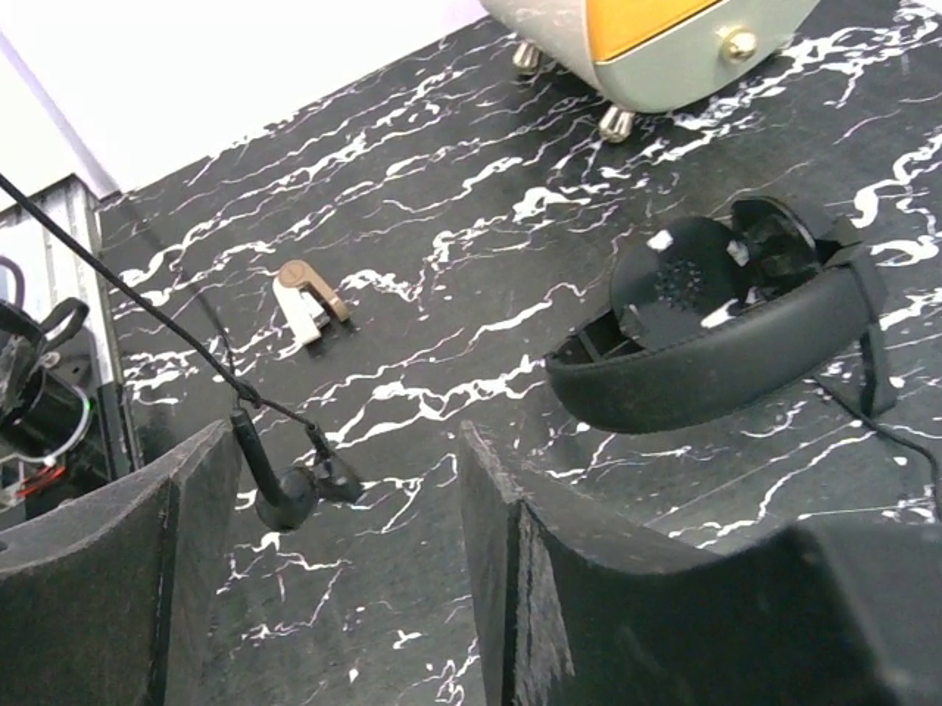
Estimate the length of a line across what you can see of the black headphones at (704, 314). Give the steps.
Actual size ≈ 15.4 cm
Edges: (581, 324), (884, 301)
Size in the image = √((884 - 581)² + (324 - 301)²) = 304 px
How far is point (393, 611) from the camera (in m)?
0.364
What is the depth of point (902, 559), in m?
0.033
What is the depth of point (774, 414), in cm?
36.6
